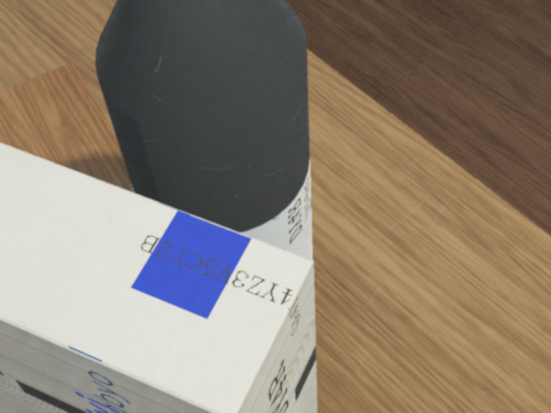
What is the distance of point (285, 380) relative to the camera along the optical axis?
28.3 cm

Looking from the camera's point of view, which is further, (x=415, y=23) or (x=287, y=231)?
(x=415, y=23)

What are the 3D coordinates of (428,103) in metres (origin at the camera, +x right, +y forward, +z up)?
(0.249, 1.501, 0.168)

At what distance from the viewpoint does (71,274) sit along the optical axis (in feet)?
0.860

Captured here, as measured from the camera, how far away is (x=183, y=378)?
0.243 metres

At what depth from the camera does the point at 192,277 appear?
0.260 meters

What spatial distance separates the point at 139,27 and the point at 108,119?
0.328 metres

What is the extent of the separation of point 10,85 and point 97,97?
0.225 feet

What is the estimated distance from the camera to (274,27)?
358 millimetres

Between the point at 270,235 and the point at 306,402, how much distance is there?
0.121 m

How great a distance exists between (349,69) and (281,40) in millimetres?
1206

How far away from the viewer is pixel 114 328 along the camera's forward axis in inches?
9.93

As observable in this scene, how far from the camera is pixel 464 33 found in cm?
158.0

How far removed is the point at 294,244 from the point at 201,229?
19.8 cm

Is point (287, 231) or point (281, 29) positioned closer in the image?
point (281, 29)

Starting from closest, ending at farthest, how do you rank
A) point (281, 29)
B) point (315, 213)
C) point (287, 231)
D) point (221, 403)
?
point (221, 403) < point (281, 29) < point (287, 231) < point (315, 213)

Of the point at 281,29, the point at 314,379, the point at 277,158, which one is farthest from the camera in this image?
the point at 277,158

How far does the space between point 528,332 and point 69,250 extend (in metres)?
0.367

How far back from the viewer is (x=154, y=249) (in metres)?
0.266

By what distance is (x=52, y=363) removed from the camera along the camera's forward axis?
0.885ft

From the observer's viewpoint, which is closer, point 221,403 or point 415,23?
point 221,403

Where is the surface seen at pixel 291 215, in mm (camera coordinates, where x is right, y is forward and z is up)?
(8, 439, -4)

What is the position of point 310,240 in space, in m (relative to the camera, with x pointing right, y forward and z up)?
(0.019, 0.494, -0.018)
